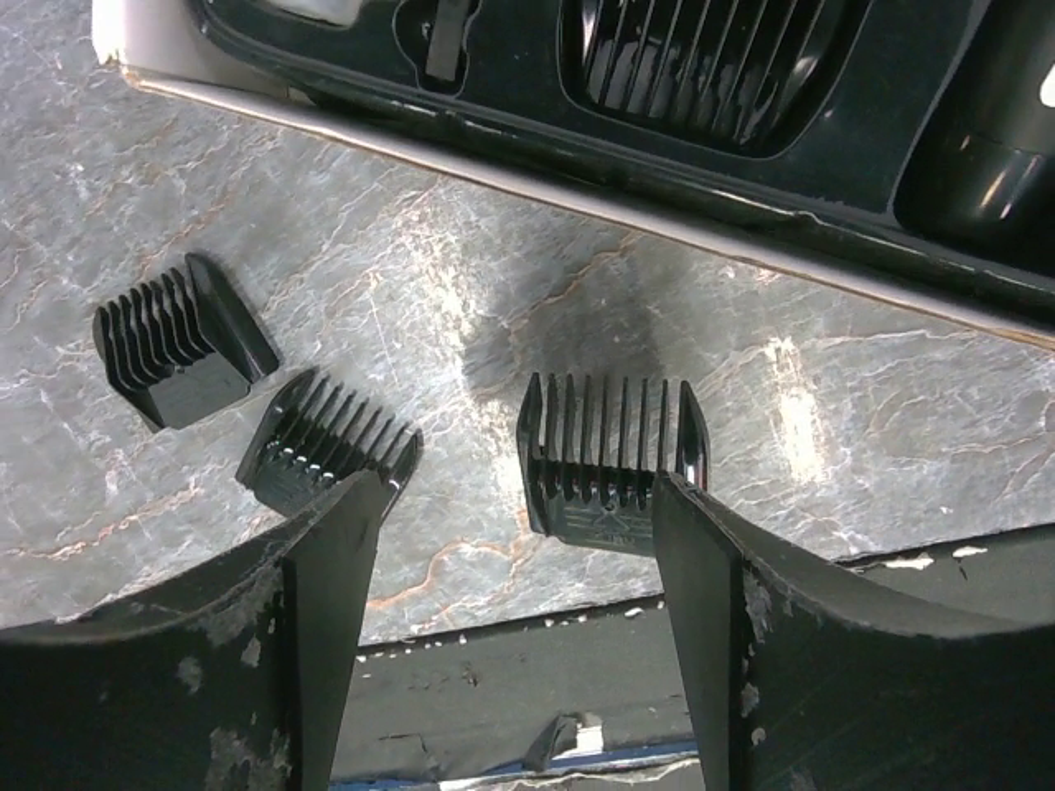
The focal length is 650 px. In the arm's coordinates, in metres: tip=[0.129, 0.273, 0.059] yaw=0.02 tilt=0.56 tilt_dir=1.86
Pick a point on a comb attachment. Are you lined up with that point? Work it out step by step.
Comb attachment: at (595, 444)
Going straight down, the gripper lands at: (526, 460)
Gap right in the picture: about 0.016 m
Gap up in the picture: about -0.005 m (measured in the arm's xy plane; from this camera angle, the point appears above the landing spot)
Picture right, in the arm's axes = (cos(yaw), sin(yaw)) = (cos(0.02), sin(0.02)) = (1.000, 0.020)
Picture up, in the arm's axes = (-sin(yaw), cos(yaw)) = (-0.020, 1.000)
Move = gap right * picture right + gap up * picture up = 0.016 * (1.000, 0.020) + (-0.005) * (-0.020, 1.000) = (0.016, -0.005) m
New position = tip + move = (0.129, 0.273) + (0.016, -0.005) = (0.145, 0.268) m
Distance to move = sqrt(0.016^2 + (-0.005)^2) = 0.017 m
Lined up (within 0.02 m)? 0.017 < 0.02, so yes
